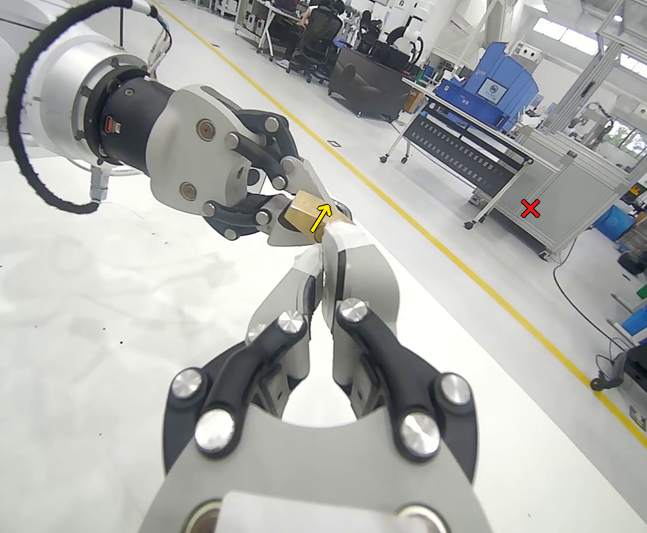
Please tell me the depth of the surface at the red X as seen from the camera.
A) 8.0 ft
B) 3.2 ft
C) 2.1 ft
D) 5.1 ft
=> A)
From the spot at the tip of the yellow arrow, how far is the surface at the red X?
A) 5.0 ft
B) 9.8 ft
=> B)
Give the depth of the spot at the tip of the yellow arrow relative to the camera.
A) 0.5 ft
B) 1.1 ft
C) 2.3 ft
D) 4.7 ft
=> A)
